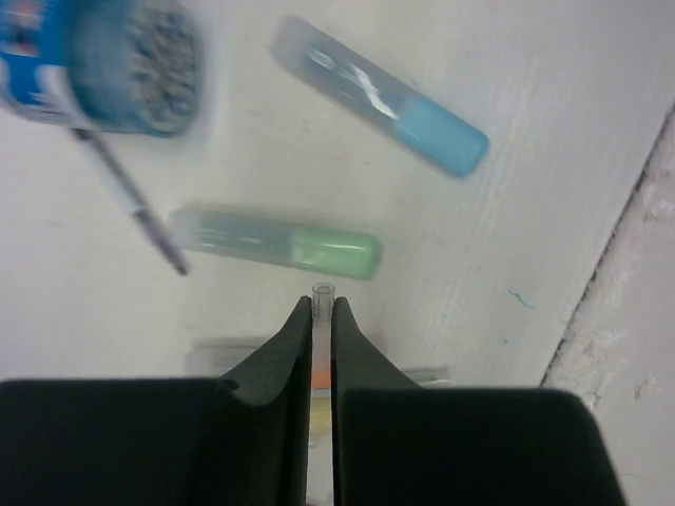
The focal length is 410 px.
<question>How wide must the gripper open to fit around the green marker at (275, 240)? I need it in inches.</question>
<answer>It's about 0.9 in across.</answer>
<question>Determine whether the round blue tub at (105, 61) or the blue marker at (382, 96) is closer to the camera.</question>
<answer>the round blue tub</answer>
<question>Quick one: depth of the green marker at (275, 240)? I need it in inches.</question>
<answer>About 8.7 in from the camera.</answer>
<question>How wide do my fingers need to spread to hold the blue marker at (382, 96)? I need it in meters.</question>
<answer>My estimate is 0.023 m.</answer>
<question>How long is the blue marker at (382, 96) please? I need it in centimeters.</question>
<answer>I make the blue marker at (382, 96) about 12.2 cm.</answer>
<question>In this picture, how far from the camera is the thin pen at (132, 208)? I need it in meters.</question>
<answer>Roughly 0.234 m from the viewpoint.</answer>
